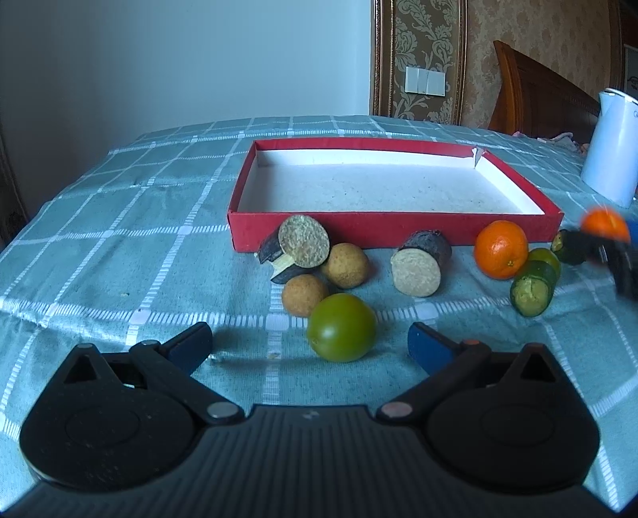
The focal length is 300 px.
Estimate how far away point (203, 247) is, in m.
0.227
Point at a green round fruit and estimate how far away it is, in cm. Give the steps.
Location: (342, 326)
Opposite edges: (341, 293), (341, 362)
Size in the image = 362 - 293 = 69 px
True size ≈ 3.3 cm
Distance from the camera = focal length · true size / size in the image = 300 · 3.3 / 69 = 14.3 cm
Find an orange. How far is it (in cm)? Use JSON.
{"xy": [501, 243], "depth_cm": 17.2}
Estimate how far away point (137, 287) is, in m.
0.188
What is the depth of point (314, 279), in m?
0.163
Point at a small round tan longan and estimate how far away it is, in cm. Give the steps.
Location: (304, 292)
Opposite edges: (287, 311), (317, 278)
Size in the image = √((317 - 287)² + (311 - 278)²) = 45 px
True size ≈ 2.5 cm
Distance from the camera = focal length · true size / size in the image = 300 · 2.5 / 45 = 16.7 cm
